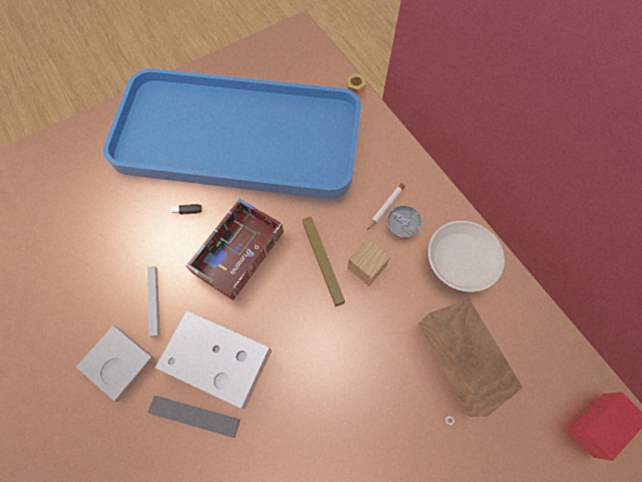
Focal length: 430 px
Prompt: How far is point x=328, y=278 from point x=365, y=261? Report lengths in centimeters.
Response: 5.9

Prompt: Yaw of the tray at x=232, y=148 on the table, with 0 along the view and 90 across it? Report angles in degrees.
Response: 82

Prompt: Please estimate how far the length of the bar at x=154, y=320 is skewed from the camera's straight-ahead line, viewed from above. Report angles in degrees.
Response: 10

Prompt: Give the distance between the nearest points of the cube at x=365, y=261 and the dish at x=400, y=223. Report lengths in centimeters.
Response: 4.4

